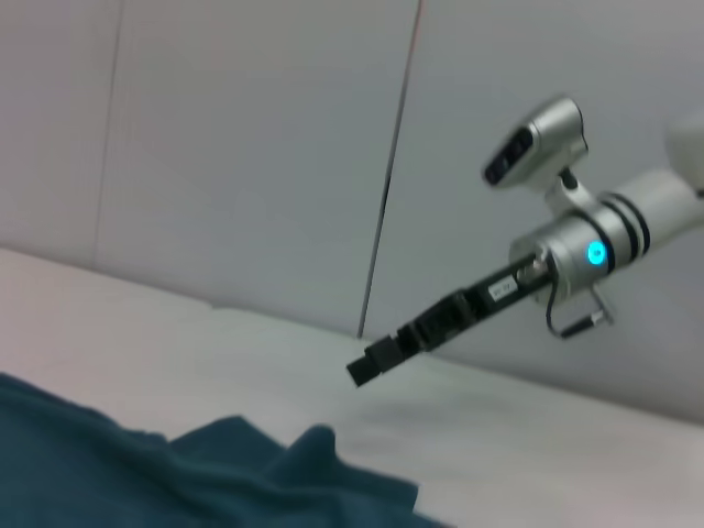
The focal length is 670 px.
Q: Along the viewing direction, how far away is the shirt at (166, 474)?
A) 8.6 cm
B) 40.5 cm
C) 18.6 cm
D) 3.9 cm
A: B
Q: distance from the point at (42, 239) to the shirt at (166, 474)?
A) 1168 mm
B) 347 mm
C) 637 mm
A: C
